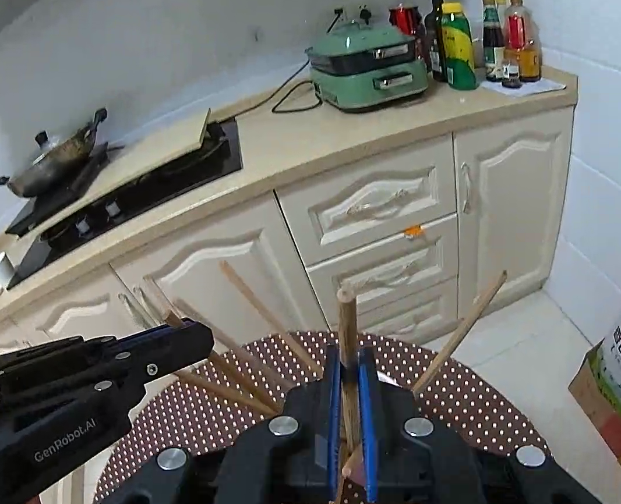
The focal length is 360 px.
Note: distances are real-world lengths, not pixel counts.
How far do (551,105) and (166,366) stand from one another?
37.30 inches

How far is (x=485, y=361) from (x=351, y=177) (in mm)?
770

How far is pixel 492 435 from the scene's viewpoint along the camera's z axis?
0.29 m

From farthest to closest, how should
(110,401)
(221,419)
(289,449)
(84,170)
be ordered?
1. (84,170)
2. (221,419)
3. (110,401)
4. (289,449)

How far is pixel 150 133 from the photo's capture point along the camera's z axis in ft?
3.24

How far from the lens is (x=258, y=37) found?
970mm

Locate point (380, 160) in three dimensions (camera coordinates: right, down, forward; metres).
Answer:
(0.138, -0.185, 0.701)

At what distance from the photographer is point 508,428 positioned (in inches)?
11.20

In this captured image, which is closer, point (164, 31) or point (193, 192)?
point (193, 192)

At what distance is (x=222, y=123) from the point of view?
1055 mm

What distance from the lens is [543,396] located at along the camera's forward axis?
2.844 ft

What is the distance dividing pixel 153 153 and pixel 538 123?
93.8 centimetres

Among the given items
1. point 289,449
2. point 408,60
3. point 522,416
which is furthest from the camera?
point 408,60

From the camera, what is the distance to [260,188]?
67.5 centimetres

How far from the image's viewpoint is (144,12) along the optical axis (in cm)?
83.7

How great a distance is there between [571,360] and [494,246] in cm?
49.5

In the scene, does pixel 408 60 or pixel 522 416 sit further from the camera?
pixel 408 60

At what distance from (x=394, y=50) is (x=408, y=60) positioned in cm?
5.1

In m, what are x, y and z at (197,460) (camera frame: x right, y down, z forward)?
(-0.027, 0.046, 0.068)

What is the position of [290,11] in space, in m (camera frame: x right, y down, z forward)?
(-0.081, -0.745, 0.936)

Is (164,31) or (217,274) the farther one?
(164,31)

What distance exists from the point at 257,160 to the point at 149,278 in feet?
1.13

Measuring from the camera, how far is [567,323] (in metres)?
1.02
